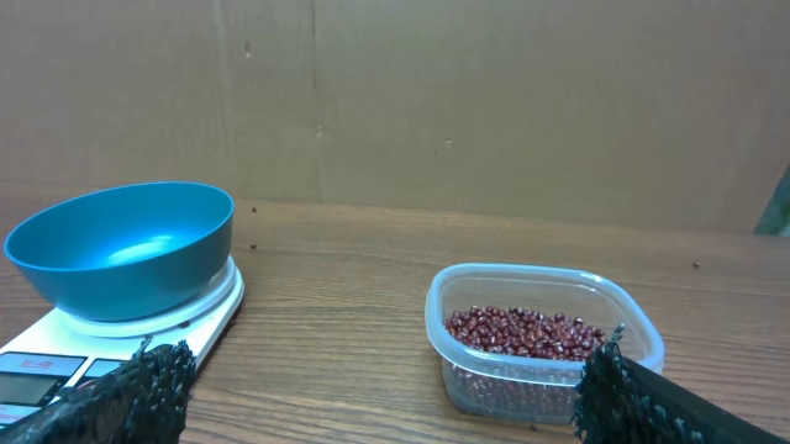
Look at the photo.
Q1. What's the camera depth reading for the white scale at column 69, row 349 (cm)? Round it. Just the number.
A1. 31

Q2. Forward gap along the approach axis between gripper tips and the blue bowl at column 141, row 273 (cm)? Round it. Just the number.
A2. 17

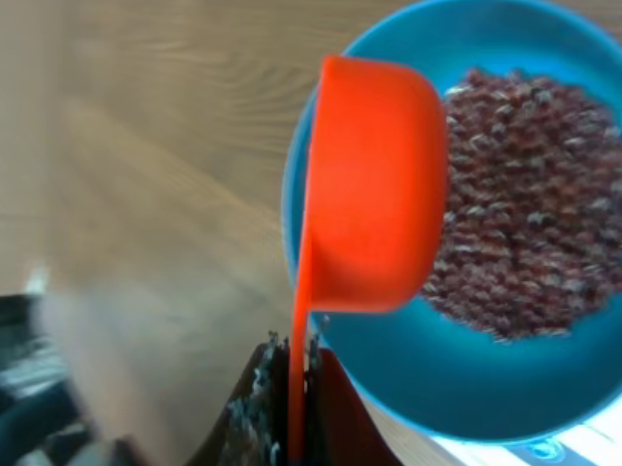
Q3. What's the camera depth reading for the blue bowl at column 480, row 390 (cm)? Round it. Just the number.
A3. 20

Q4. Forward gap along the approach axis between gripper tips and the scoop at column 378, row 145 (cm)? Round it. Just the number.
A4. 2

